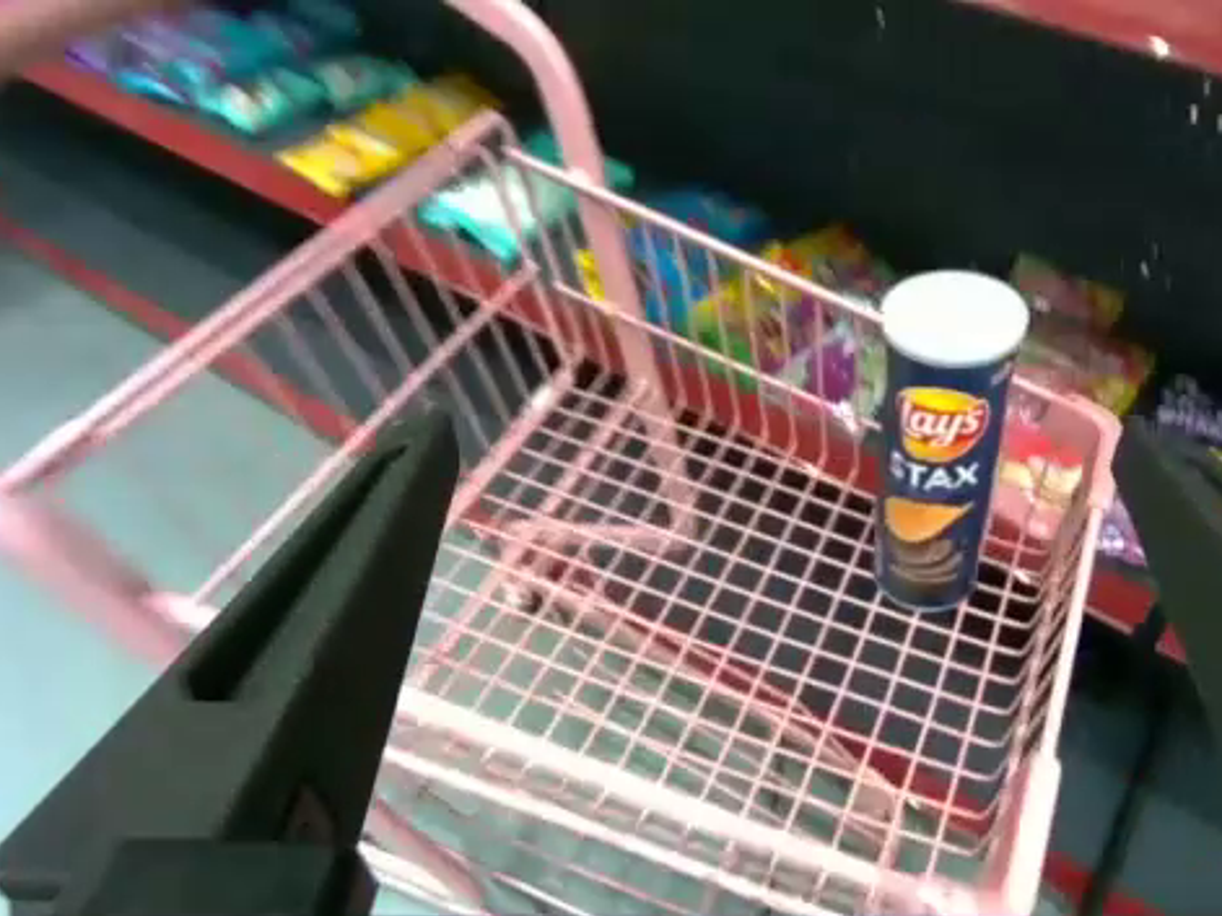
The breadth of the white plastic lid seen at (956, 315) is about 67 millimetres.
